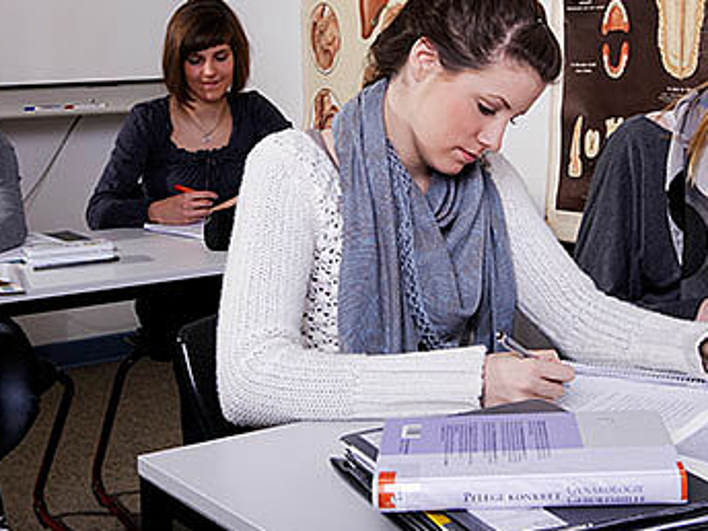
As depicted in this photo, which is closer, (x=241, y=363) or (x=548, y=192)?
(x=241, y=363)

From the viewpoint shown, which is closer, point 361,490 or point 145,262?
point 361,490

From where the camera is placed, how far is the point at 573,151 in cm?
314

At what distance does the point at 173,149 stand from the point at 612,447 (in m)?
2.42

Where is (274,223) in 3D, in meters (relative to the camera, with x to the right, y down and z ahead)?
(-0.10, -0.05, 1.66)

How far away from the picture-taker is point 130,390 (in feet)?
13.6

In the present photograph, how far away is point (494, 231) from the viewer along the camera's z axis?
187 centimetres

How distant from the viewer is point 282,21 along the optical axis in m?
4.17

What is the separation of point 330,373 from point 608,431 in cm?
39

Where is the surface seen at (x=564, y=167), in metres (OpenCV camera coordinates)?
(0.51, -0.24, 3.17)

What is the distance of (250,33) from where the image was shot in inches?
171

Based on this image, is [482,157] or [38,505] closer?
[482,157]

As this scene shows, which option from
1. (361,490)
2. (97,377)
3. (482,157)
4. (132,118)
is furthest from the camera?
(97,377)

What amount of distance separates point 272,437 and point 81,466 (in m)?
2.10

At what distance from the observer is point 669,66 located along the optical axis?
285cm

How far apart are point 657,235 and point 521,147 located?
114cm

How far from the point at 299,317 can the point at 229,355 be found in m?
0.11

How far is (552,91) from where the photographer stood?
3.19 m

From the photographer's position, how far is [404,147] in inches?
71.3

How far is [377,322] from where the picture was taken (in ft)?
5.71

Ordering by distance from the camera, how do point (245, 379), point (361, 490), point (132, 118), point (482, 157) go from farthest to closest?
point (132, 118) > point (482, 157) > point (245, 379) > point (361, 490)

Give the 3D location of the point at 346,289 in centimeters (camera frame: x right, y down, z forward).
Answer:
(-1, 3, 172)

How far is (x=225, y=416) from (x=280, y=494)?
345 millimetres
